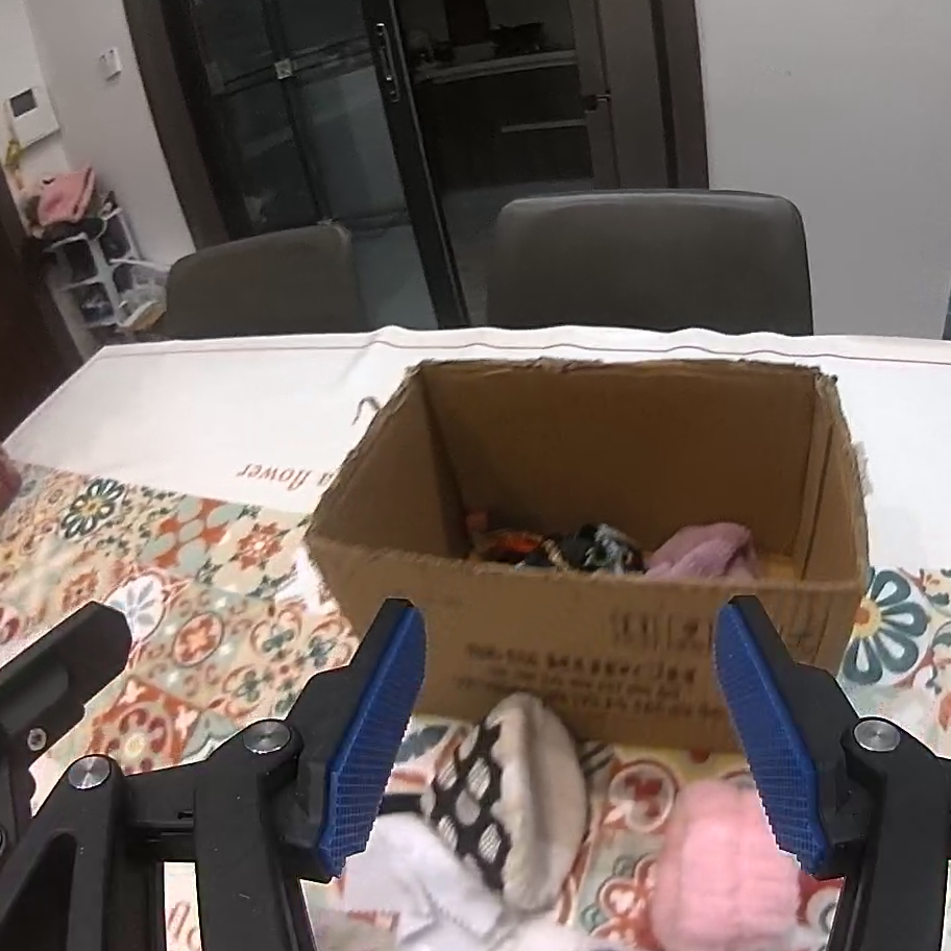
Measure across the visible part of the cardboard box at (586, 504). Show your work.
Actual size ≈ 20.0 cm
Endpoints: (585, 738), (588, 363)
Size in the image = sqrt((588 - 585)^2 + (738 - 363)^2) = 375 px
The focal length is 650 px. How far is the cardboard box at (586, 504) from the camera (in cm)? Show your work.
Distance from the camera = focal length * actual size / size in the image = 650 * 20.0 / 375 = 34.7 cm
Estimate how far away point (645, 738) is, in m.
0.31
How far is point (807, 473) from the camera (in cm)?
34.9
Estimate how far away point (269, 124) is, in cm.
157.1
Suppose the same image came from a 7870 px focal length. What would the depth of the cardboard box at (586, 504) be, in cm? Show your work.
Distance from the camera = focal length * actual size / size in the image = 7870 * 20.0 / 375 = 419.7 cm
